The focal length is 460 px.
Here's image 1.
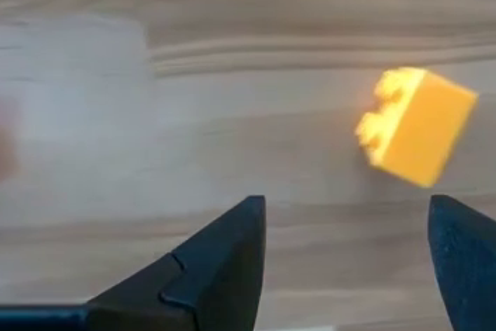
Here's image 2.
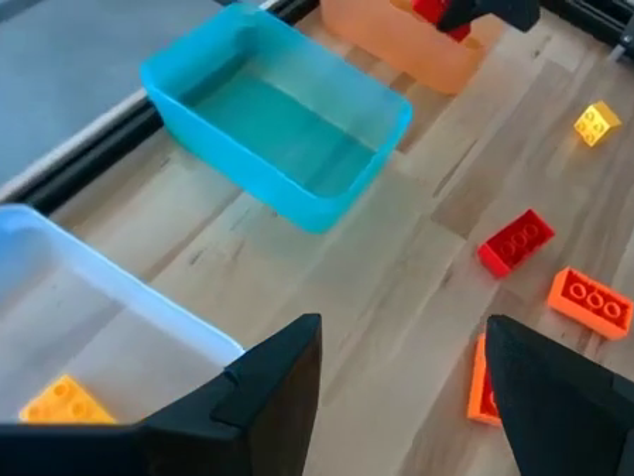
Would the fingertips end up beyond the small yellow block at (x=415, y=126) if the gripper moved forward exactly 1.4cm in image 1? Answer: no
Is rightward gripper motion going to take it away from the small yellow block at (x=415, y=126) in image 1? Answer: no
